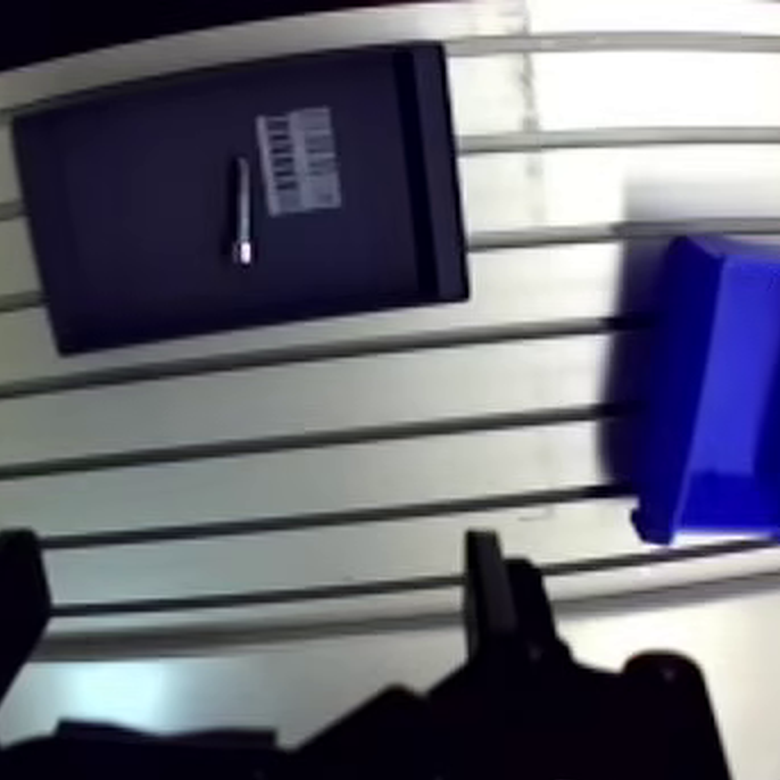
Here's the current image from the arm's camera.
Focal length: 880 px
### Held at the same distance in front of a wrist camera, which would block more of the view, the blue bin at x=776, y=321 or the white printed label at x=299, y=164?
The blue bin.

### Which way should the gripper drift, right or left, to steer clear of the blue bin at x=776, y=321?
Left.

### False or true: the blue bin at x=776, y=321 is not smaller than the white printed label at x=299, y=164 in real life?
True.

### After a quarter turn to the left, which edge would the blue bin at x=776, y=321 be closer to, the top or bottom?
Top.

